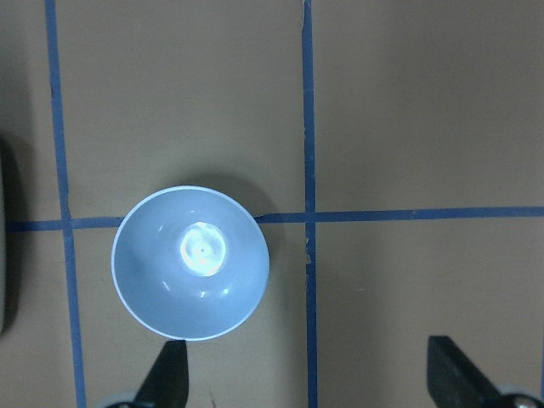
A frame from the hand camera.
From the viewpoint of this photo, the spot at pixel x=426, y=201 is fifteen inches away.
A straight line from the spot at pixel x=214, y=268 to the spot at pixel x=359, y=280 would be six inches long.
By my estimate, the spot at pixel x=359, y=280 is sixteen inches from the camera.
The distance between the camera and the spot at pixel x=475, y=58 comes out to fifteen inches.
The camera is separated from the spot at pixel x=214, y=268 by sixteen inches.
The spot at pixel x=92, y=184 lies at roughly fifteen inches from the camera.
Along the camera's viewing axis, the spot at pixel x=328, y=150 is fifteen inches out.
